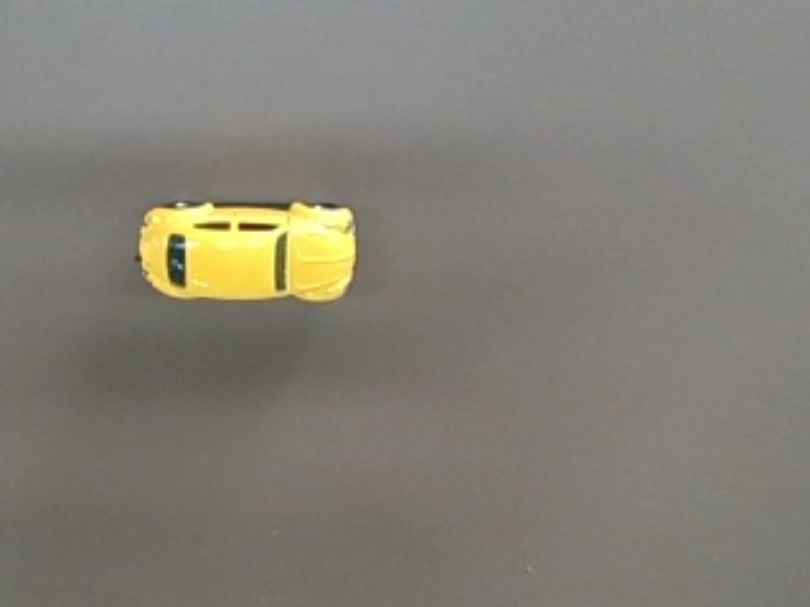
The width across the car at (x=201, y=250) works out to 0.047 metres.
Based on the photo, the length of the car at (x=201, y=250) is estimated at 0.105 metres.
